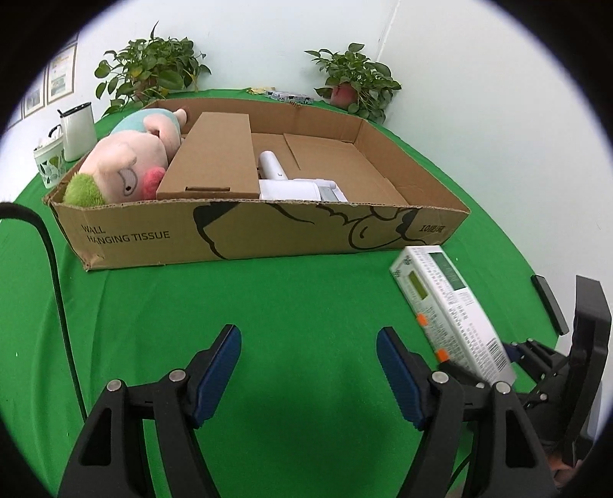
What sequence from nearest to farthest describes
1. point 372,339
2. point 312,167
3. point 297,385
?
point 297,385 < point 372,339 < point 312,167

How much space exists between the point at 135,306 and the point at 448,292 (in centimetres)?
29.3

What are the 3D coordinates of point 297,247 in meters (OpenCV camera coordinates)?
(-0.012, -0.019, 0.231)

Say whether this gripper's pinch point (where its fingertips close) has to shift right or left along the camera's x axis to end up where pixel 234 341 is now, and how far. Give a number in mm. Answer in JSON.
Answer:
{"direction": "left", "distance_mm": 36}

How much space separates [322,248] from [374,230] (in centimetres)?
5.9

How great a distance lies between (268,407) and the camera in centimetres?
14.4

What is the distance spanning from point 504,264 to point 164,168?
61.5cm

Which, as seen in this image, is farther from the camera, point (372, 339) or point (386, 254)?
point (386, 254)

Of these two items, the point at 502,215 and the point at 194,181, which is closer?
the point at 194,181

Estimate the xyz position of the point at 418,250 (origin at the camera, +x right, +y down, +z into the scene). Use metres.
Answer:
(0.116, -0.017, 0.234)

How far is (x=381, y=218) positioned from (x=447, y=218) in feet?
0.364

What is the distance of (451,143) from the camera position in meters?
0.679

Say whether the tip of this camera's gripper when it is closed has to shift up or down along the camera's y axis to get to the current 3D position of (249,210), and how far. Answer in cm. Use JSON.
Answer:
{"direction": "up", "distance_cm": 7.8}

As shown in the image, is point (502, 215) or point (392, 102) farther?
point (392, 102)

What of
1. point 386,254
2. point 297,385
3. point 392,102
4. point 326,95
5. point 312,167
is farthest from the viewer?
point 326,95

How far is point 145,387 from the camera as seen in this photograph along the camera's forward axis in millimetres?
64

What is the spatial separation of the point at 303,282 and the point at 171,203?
13.7cm

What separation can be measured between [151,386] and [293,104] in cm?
53.3

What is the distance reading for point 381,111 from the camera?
0.959m

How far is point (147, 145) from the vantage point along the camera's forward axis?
0.165m

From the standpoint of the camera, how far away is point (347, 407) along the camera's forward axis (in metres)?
0.155

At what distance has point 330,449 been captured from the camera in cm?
13.0

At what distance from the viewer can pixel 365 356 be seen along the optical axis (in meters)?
0.188

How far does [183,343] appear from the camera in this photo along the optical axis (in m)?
0.156

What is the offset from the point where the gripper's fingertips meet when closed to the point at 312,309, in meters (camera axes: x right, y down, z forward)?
(0.002, 0.003, 0.076)

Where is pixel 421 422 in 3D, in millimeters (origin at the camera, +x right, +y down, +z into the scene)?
(36, 51, 58)

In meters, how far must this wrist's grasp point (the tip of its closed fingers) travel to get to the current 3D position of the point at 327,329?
0.071
